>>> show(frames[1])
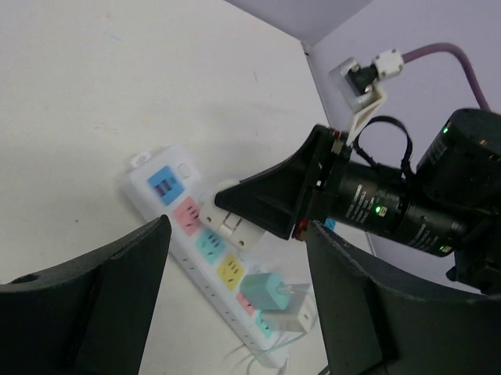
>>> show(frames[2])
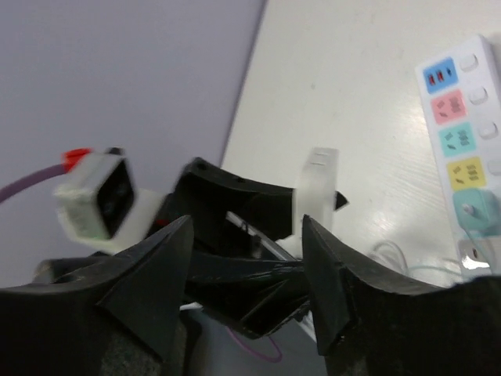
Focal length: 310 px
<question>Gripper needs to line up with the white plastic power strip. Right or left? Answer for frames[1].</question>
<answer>left</answer>
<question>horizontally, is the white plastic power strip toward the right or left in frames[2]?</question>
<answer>right</answer>
